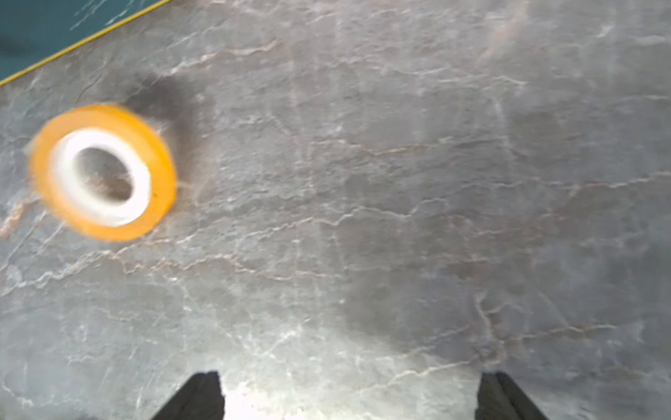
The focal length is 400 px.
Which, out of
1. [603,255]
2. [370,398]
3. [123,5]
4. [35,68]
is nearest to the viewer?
[603,255]

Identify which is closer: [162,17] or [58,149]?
[58,149]

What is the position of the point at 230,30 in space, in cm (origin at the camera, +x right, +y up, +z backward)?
(-4.6, 7.4, -17.0)

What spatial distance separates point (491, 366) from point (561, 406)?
0.077 feet

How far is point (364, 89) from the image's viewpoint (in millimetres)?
153

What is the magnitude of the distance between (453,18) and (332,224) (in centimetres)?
8.6

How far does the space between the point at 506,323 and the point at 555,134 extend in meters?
0.06

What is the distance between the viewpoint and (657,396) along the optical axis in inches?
4.94

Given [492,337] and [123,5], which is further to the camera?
[123,5]

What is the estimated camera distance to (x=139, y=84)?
0.598ft

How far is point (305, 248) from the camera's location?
0.517 feet

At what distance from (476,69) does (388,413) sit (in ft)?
0.40

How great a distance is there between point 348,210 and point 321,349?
0.164 feet

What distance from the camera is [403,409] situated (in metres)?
0.15

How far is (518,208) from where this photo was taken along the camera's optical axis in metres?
0.14

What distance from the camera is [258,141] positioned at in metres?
0.16

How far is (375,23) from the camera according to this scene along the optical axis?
152 mm

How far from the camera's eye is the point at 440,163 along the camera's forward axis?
5.67 inches

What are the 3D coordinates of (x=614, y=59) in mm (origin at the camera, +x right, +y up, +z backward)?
(95, 48, -129)

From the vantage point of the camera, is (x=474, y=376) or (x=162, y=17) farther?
(x=162, y=17)

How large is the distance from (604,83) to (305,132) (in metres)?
0.11

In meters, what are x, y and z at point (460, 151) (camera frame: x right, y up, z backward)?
(0.046, 0.021, -0.142)

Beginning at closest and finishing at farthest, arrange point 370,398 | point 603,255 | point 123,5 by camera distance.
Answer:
point 603,255 < point 370,398 < point 123,5
